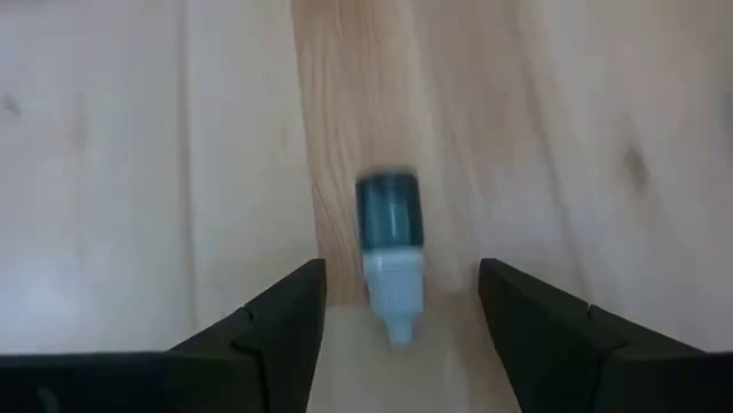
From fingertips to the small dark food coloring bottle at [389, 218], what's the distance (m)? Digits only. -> 0.017
